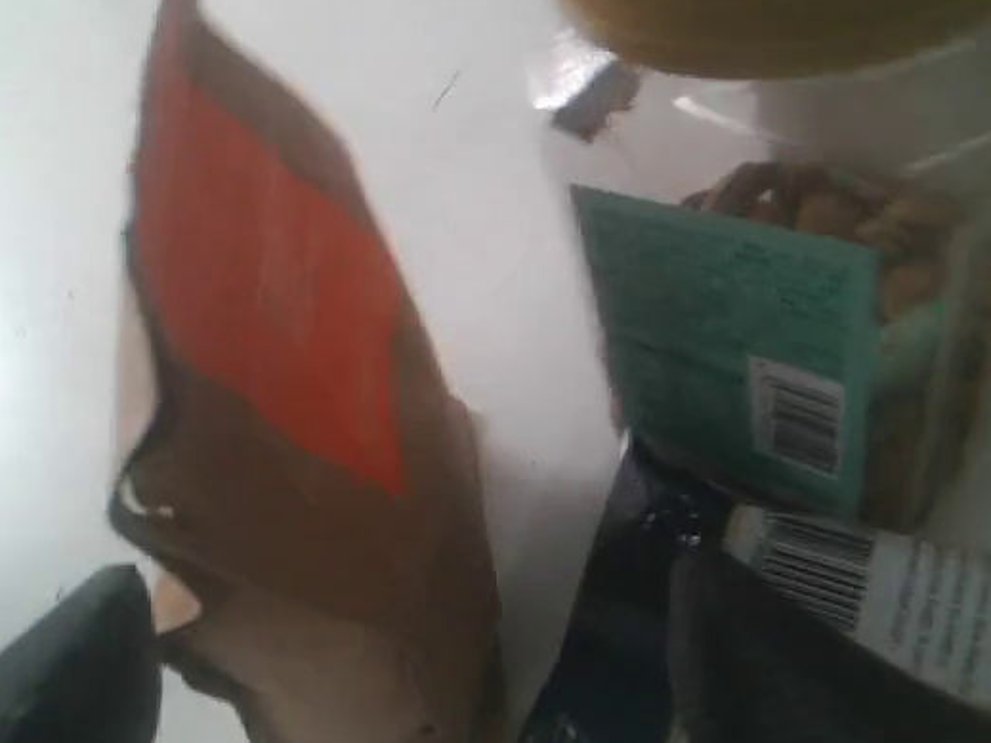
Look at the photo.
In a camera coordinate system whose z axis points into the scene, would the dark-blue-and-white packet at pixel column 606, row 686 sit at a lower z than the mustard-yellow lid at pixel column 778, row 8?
no
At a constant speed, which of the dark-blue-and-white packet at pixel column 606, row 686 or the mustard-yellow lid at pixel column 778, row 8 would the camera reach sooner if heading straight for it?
the mustard-yellow lid
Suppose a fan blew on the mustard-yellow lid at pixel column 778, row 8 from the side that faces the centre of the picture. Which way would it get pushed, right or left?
right
